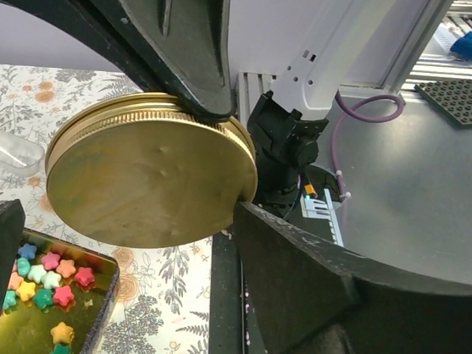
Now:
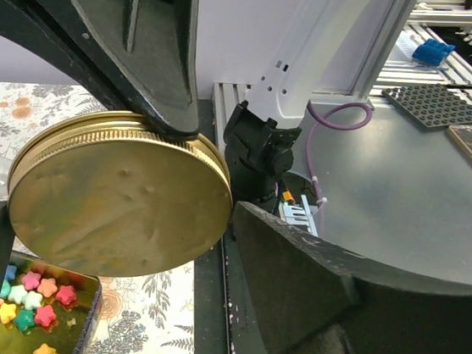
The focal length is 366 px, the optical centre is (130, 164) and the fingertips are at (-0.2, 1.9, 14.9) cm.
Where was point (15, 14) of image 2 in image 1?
out of view
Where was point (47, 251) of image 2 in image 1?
[79, 222]
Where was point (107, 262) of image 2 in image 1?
[133, 235]
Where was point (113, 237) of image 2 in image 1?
[142, 211]
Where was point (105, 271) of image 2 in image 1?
[131, 243]
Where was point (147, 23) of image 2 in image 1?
[180, 6]
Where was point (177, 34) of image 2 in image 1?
[209, 17]
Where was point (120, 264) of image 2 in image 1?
[145, 236]
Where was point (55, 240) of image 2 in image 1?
[87, 213]
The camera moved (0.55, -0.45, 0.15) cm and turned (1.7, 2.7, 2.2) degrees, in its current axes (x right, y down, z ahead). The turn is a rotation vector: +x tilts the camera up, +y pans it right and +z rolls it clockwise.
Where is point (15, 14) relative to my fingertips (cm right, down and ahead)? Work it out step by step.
In image 1: out of view, so can't triangulate
Depth ≈ 13.0 cm
Right of the camera = (x − centre x) × depth / focal length = (15 − 130) × 13.0 / 366 = -4.1 cm
Down from the camera = (y − centre y) × depth / focal length = (14 − 164) × 13.0 / 366 = -5.3 cm
From the fingertips = (right, down, depth) − fingertips = (-4.1, -5.3, 13.0) − (-0.2, 1.9, 14.9) = (-3.9, -7.2, -1.9) cm
Between the fingers? no
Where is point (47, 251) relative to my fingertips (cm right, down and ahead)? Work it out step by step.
In image 1: (79, 222)
Lens distortion: small
Without the rotation = (79, 222) rotated by (-1.7, -2.7, -2.2) degrees = (63, 236)
Disparity in x = 63 − 47 = 16 px
Pixels from centre = 63 − 130 = -67 px
Depth = (focal length × move right − pixels from centre × move ahead) / disparity = (366 × 0.55 − (-67) × 0.15) / 16 = (201.3 − (-10.05)) / 16 = 211.35 / 16 = 13.2 cm
Right of the camera = (x − centre x) × depth / focal length = (47 − 130) × 13.2 / 366 = -3.0 cm
Down from the camera = (y − centre y) × depth / focal length = (251 − 164) × 13.2 / 366 = 3.1 cm
From the fingertips = (right, down, depth) − fingertips = (-3.0, 3.1, 13.2) − (-0.2, 1.9, 14.9) = (-2.8, 1.2, -1.7) cm
Between the fingers? maybe
